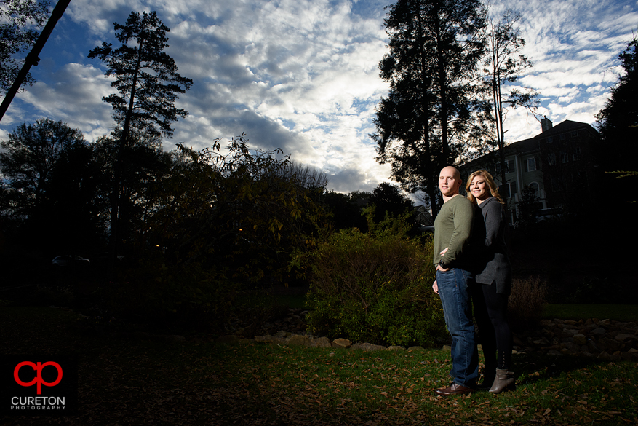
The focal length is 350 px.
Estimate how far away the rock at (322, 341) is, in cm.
527.0
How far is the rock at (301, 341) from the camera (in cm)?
534.0
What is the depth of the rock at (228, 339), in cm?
539.5
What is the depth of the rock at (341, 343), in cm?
518.4
